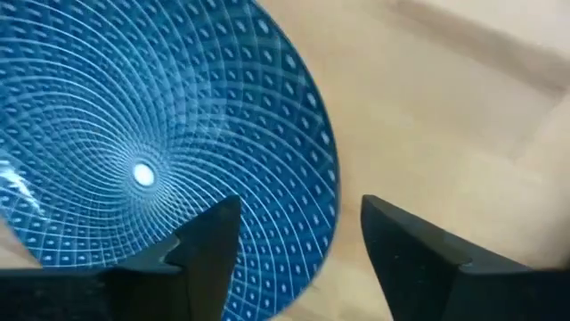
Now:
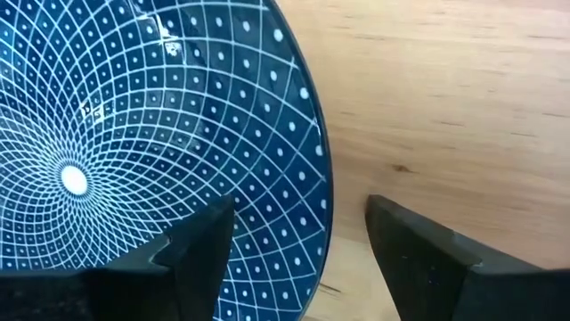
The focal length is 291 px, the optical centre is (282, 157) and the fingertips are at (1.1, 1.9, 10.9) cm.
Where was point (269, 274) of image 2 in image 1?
[275, 269]
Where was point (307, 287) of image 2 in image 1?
[301, 285]
